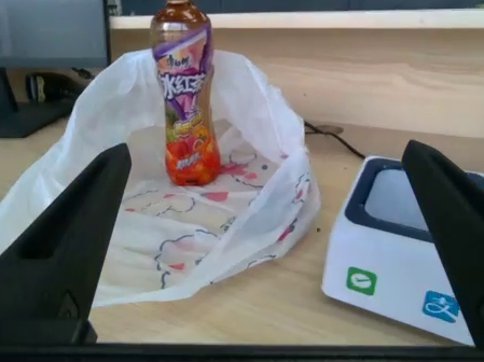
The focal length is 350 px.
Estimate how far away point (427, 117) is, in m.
0.549
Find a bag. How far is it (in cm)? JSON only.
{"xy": [169, 244], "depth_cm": 31.8}
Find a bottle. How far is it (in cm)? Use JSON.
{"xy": [185, 87], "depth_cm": 37.7}
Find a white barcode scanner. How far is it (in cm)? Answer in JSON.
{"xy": [406, 260], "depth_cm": 22.8}
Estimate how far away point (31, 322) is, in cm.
6.1
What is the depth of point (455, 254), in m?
0.093
